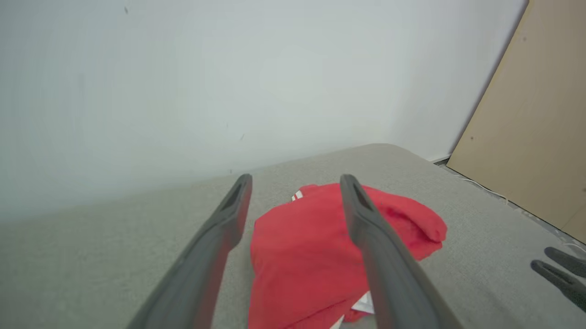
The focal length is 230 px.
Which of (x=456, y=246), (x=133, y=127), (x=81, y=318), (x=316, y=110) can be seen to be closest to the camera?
(x=81, y=318)

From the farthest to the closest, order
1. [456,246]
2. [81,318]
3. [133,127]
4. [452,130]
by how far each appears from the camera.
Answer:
1. [452,130]
2. [133,127]
3. [456,246]
4. [81,318]

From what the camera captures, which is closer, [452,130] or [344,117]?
[344,117]

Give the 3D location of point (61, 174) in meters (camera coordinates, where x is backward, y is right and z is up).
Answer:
(-0.377, -0.404, -0.028)

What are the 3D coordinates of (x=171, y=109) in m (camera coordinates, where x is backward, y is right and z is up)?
(-0.425, -0.226, 0.093)

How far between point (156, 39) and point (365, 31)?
0.485 meters

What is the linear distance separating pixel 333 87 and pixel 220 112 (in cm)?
31.1

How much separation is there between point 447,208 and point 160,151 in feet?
1.857

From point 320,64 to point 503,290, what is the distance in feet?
1.748

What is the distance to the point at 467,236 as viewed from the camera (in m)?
0.344

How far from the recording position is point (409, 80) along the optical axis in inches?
29.81

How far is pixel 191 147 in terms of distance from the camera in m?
0.479

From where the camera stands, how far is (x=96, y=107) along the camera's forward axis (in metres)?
0.363

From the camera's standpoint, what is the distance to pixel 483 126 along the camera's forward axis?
106.3cm

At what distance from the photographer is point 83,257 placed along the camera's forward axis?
0.236 metres

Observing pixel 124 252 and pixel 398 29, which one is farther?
pixel 398 29

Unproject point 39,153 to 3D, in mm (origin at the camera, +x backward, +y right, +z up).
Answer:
(-348, -414, 8)

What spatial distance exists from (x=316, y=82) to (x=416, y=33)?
38.6 centimetres

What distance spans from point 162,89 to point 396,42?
63.2 centimetres

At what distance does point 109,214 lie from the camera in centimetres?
30.2

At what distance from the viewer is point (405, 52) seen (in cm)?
68.4

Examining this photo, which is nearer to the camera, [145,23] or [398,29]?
[145,23]

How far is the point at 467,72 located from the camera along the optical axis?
0.939 meters
